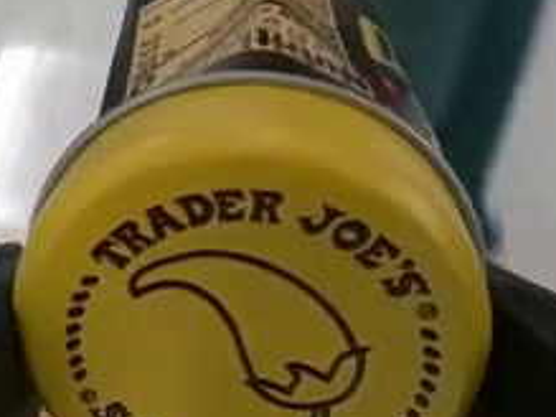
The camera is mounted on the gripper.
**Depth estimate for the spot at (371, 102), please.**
Around 0.082 m

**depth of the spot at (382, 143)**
Around 0.078 m

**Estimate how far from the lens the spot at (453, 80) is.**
Around 0.389 m

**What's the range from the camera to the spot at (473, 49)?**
Around 0.386 m

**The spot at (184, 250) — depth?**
Around 0.076 m

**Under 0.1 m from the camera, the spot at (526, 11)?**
Nope

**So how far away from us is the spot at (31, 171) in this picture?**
Around 0.365 m

